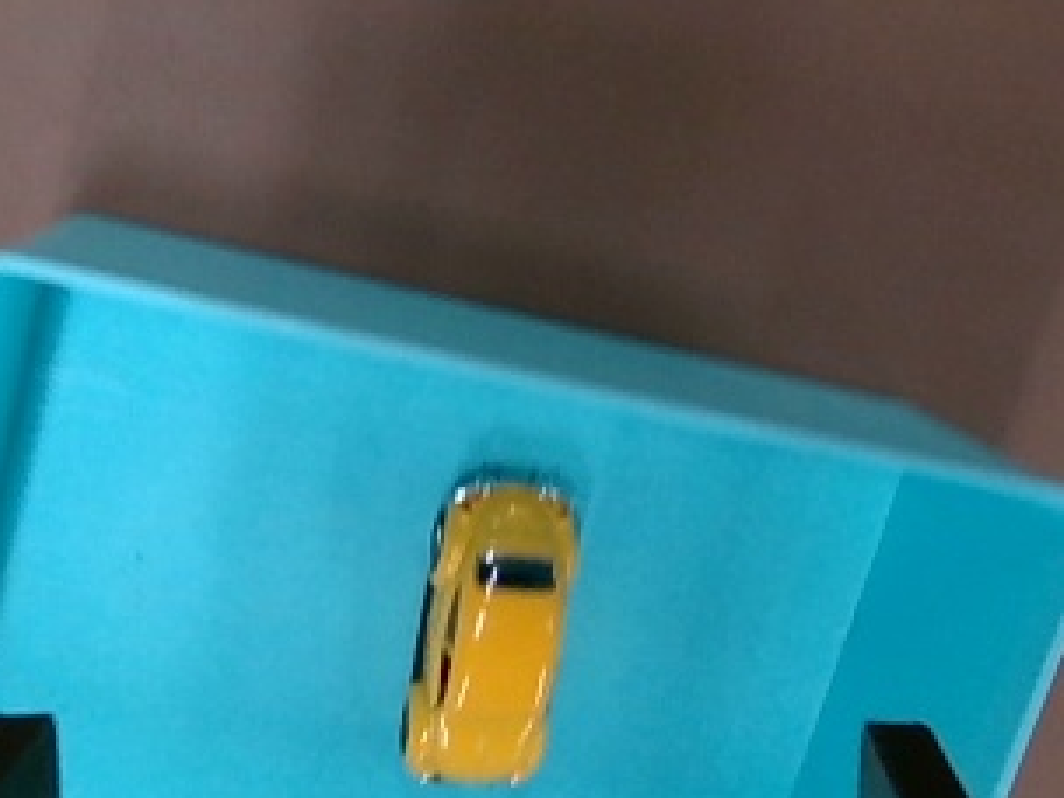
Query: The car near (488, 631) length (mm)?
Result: 101 millimeters.
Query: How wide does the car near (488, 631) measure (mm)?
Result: 48 millimeters.
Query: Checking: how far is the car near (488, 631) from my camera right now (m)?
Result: 0.426 meters.
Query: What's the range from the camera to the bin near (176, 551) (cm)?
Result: 43.9 centimeters.
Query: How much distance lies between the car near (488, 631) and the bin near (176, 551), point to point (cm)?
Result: 10.5 centimeters.
